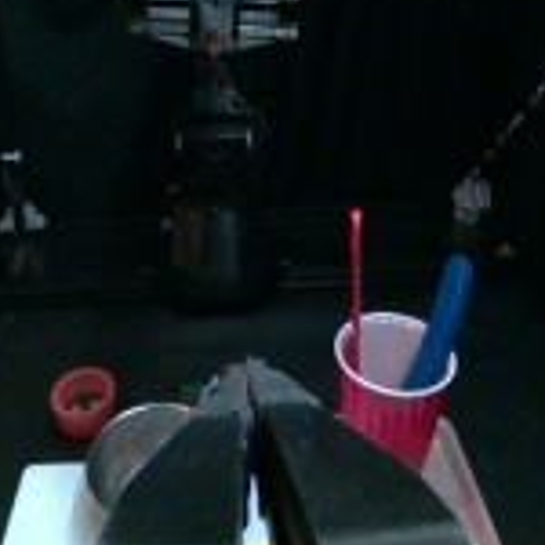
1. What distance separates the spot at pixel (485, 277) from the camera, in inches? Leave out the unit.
33.9
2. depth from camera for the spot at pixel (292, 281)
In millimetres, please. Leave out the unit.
821
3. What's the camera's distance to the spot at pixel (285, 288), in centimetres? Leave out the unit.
82.0
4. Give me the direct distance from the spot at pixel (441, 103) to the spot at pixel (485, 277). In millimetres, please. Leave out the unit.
237
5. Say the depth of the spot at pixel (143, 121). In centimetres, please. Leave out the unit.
91.3
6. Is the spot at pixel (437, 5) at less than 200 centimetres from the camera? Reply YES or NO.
YES.
